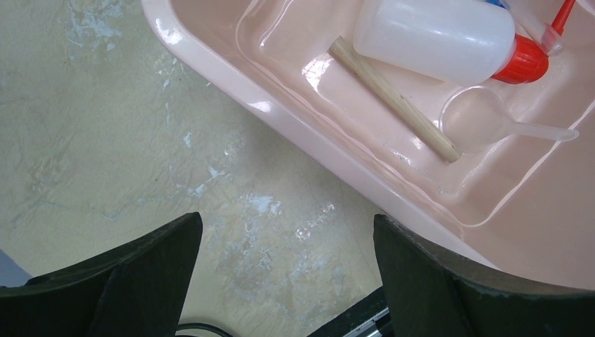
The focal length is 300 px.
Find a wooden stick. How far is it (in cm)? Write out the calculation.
Location: (342, 50)
Edge pixels: (333, 43), (457, 159)
Size in the image = √((457 − 333)² + (159 − 43)²) = 170 px
True size ≈ 15.3 cm
Distance from the camera = focal length × true size ÷ size in the image = 300 × 15.3 ÷ 170 = 27.0 cm
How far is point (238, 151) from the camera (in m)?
0.279
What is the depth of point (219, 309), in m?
0.318
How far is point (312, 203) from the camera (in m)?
0.293
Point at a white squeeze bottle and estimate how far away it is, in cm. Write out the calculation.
Location: (449, 38)
Edge pixels: (353, 42), (532, 42)
Size in the image = 532 − 353 = 179 px
True size ≈ 13.5 cm
Distance from the camera = focal length × true size ÷ size in the image = 300 × 13.5 ÷ 179 = 22.6 cm
